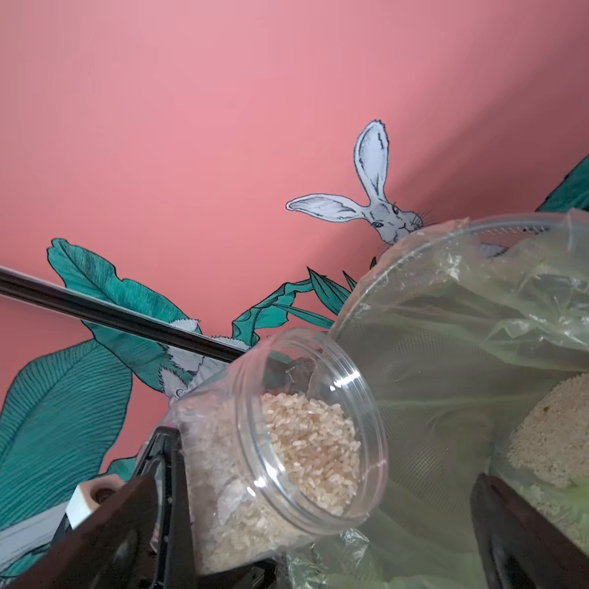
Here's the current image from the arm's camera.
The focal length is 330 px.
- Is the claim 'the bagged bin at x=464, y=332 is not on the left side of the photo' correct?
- Yes.
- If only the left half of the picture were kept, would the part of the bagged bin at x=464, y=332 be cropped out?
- Yes.
